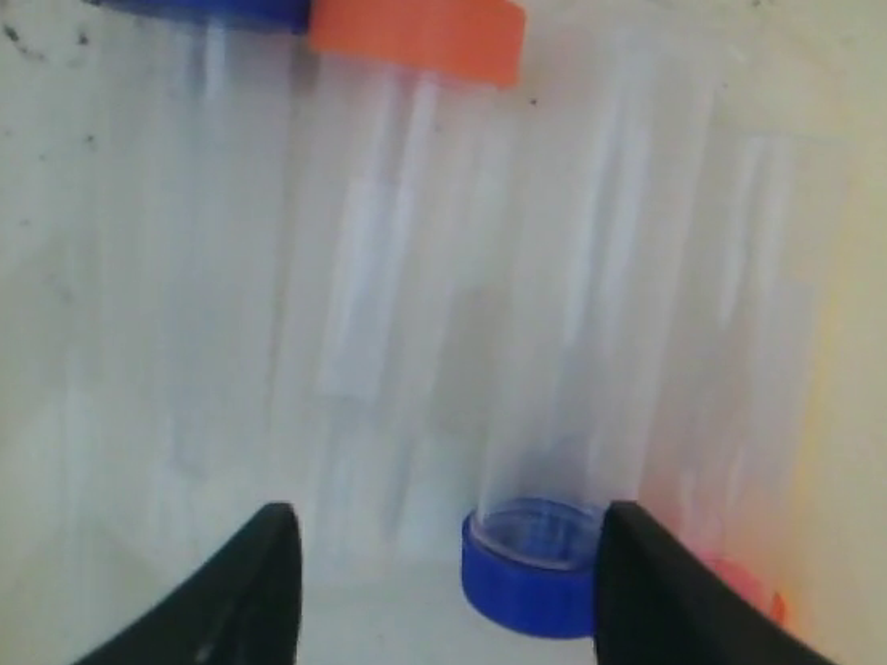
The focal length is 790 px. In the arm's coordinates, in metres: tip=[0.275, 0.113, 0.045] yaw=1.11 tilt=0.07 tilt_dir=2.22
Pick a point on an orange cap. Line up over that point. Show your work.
Orange cap: at (419, 36)
Spot straight below the gripper: (443, 441)
Error right in the picture ≈ -0.006 m
Error up in the picture ≈ 0.076 m
Picture right, in the arm's axes = (cos(yaw), sin(yaw)) = (cos(1.11), sin(1.11)) = (0.445, 0.896)
Picture up, in the arm's axes = (-sin(yaw), cos(yaw)) = (-0.896, 0.445)
Move = error right × picture right + error up × picture up = -0.006 × (0.445, 0.896) + 0.076 × (-0.896, 0.445) = (-0.071, 0.028) m
Target = tip + move = (0.275, 0.113) + (-0.071, 0.028) = (0.204, 0.141) m
Length of the move = √((-0.071)² + 0.028²) = 0.076 m
Lined up already (within 0.02 m)? 0.076 ≥ 0.02, so no
